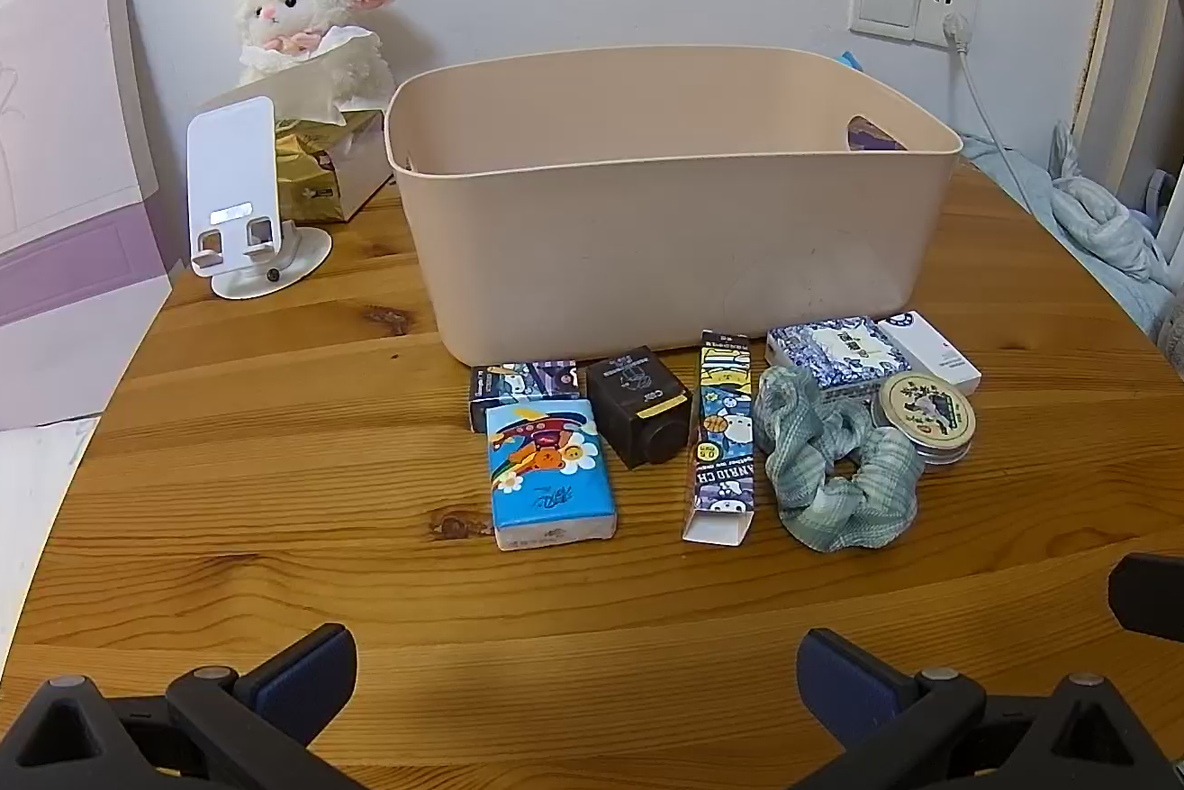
**Question:** nearer the camera? the gold tissue box seen at (327,163) or the blue-patterned box seen at (831,352)
**Answer:** the blue-patterned box

**Question:** the blue tissue pack, width
Answer in centimeters.
**Answer:** 4.6 cm

**Question:** Find which of the dark cube box seen at (639,406) and the plush lamb lies farther from the camera.
**Answer:** the plush lamb

**Question:** Find the true width of the dark cube box seen at (639,406). Answer in centimeters.
**Answer:** 4.3 cm

**Question:** Camera-to-beige plastic bin range (centimeters)?
**Answer:** 28.1 cm

